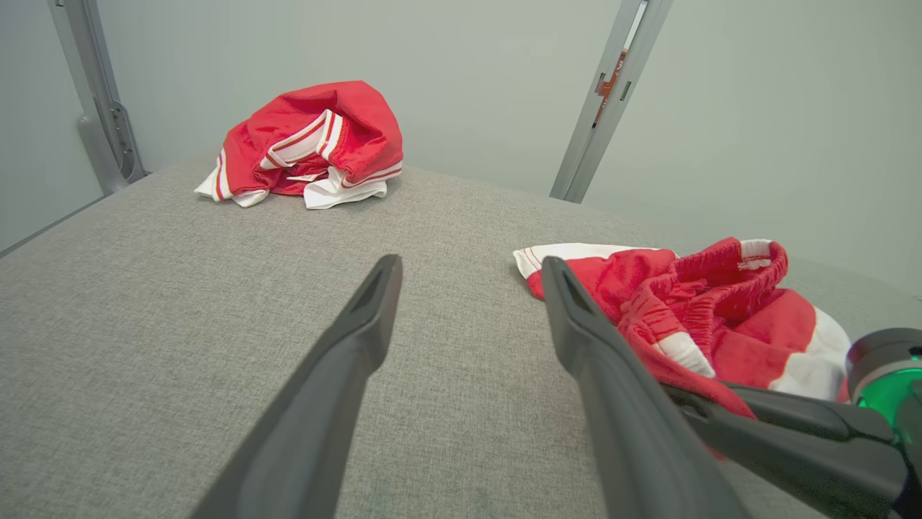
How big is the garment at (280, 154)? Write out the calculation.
Physical size ≈ 17.9 cm
Edge pixels: (214, 169), (399, 130)
Apparent size = √((399 - 214)² + (169 - 130)²) = 189 px
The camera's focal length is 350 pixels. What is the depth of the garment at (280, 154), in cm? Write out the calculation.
Distance from the camera = focal length · physical size / apparent size = 350 · 17.9 / 189 = 33.1 cm
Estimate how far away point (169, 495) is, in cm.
14.3
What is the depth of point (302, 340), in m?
0.210
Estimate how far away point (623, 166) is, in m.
0.725
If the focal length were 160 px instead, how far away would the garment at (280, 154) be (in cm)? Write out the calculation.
Distance from the camera = focal length · physical size / apparent size = 160 · 17.9 / 189 = 15.2 cm
